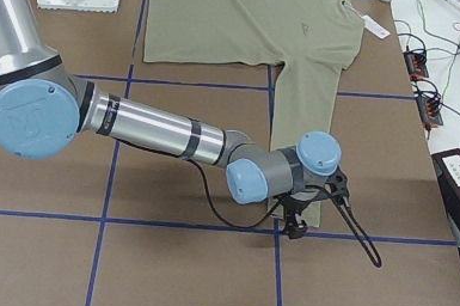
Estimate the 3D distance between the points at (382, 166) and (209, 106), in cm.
46.1
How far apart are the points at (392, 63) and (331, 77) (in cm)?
19.4
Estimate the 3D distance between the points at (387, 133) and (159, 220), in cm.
63.2
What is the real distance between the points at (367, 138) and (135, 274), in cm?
67.1
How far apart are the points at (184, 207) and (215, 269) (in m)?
0.155
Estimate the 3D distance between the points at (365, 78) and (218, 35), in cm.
44.4
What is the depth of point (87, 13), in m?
1.398
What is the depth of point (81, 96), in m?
0.759
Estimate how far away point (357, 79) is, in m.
1.261
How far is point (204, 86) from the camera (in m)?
1.236
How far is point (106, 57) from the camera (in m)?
1.300
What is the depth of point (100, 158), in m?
1.115
